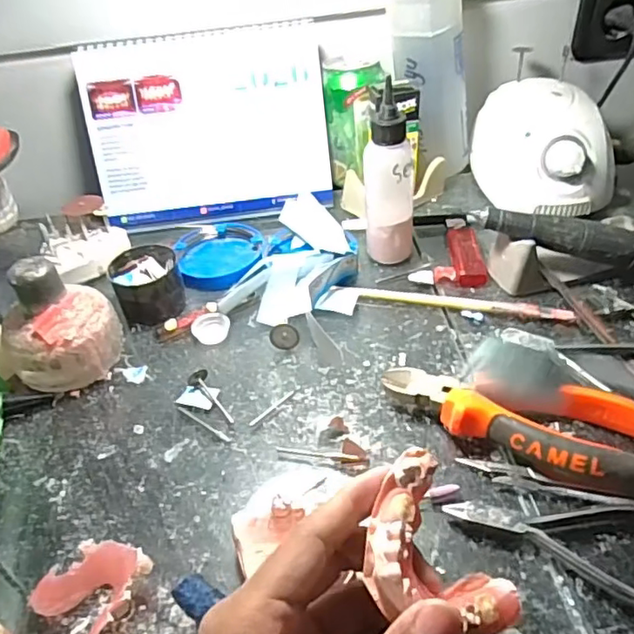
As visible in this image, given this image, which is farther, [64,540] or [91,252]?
[91,252]

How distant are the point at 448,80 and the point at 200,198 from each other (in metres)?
0.25

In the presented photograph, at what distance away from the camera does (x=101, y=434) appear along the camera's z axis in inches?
14.70

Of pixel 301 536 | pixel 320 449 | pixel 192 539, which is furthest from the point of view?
pixel 320 449

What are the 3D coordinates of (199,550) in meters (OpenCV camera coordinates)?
(-0.062, 0.124, 0.308)

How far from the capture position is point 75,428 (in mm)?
378

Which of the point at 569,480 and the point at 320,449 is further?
the point at 320,449

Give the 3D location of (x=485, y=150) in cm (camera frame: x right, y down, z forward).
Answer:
(15.9, -15.8, 55.2)

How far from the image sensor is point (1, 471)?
35.7 centimetres

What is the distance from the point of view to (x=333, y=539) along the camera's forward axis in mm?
212

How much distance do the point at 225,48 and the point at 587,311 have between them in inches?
14.14

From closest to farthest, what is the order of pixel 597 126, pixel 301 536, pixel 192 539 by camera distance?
1. pixel 301 536
2. pixel 192 539
3. pixel 597 126

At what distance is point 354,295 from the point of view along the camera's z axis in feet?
1.46

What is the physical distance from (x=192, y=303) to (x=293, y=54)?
0.762ft

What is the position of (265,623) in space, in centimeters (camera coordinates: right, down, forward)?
(-1.6, 9.7, 18.5)

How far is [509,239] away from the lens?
0.44 meters

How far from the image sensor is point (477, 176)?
0.56 m

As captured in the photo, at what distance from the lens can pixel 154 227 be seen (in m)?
0.53

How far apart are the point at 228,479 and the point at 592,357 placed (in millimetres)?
251

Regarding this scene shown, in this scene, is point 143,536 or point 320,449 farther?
point 320,449

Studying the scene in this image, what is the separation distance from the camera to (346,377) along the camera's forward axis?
1.287 feet

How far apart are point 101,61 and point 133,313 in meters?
0.23

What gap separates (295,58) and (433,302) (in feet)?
0.81
